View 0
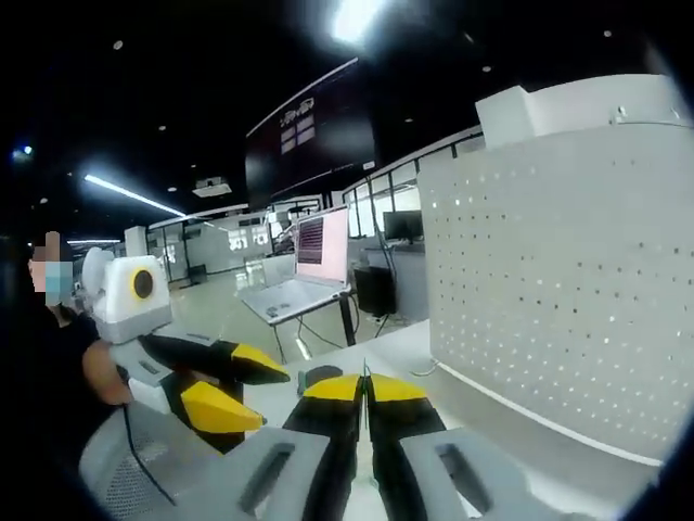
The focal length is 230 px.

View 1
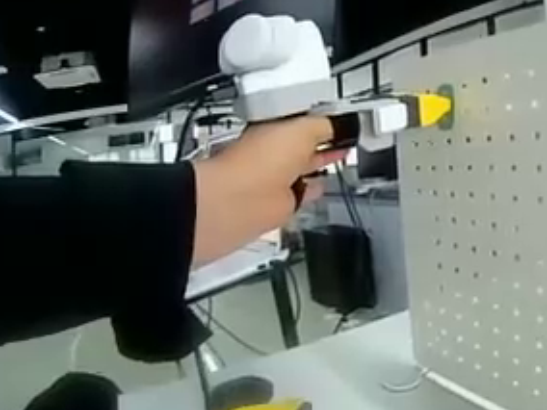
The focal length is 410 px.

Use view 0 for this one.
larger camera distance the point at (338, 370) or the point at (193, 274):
point at (193, 274)
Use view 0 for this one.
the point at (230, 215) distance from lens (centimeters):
486
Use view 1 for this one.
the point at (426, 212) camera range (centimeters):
40
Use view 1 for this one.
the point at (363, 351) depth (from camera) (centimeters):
55
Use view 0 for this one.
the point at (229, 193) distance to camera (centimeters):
471
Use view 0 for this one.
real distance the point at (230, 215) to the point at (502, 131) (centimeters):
565
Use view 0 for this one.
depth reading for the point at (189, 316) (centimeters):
327
